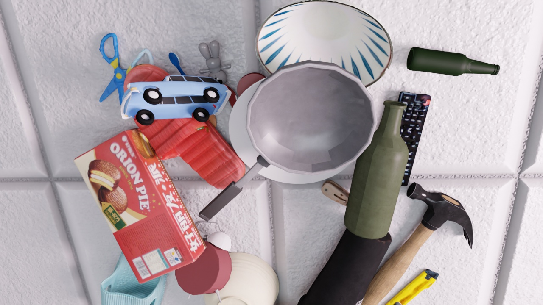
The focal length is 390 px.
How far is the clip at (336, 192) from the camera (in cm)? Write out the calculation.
Endpoints: (322, 184), (348, 199)
True size ≈ 5.0 cm
Apparent size = √((348 − 322)² + (199 − 184)²) = 30 px
Depth = focal length × true size / apparent size = 390 × 5.0 / 30 = 65.0 cm
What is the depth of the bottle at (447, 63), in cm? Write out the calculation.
Endpoints: (407, 57), (499, 70)
True size ≈ 13.1 cm
Apparent size = √((499 − 407)² + (70 − 57)²) = 93 px
Depth = focal length × true size / apparent size = 390 × 13.1 / 93 = 54.9 cm
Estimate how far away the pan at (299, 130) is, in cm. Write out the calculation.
Endpoints: (199, 216), (366, 89)
True size ≈ 31.8 cm
Apparent size = √((366 − 199)² + (216 − 89)²) = 210 px
Depth = focal length × true size / apparent size = 390 × 31.8 / 210 = 59.1 cm
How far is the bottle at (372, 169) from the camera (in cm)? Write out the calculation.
Endpoints: (397, 101), (362, 237)
True size ≈ 21.0 cm
Apparent size = √((397 − 362)² + (237 − 101)²) = 140 px
Depth = focal length × true size / apparent size = 390 × 21.0 / 140 = 58.5 cm
